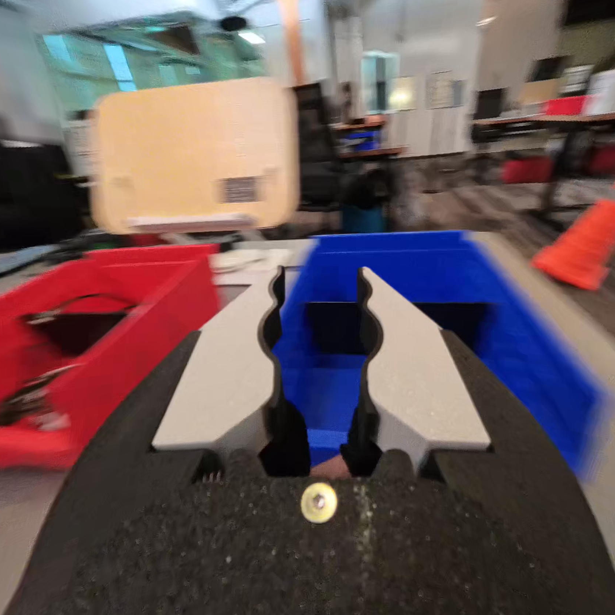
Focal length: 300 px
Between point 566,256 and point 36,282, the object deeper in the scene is point 566,256.
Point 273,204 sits 46.6 centimetres from the camera.
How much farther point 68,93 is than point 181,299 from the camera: 475.5 centimetres.
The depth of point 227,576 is 4.4 centimetres.
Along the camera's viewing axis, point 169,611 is 4.2 centimetres out.
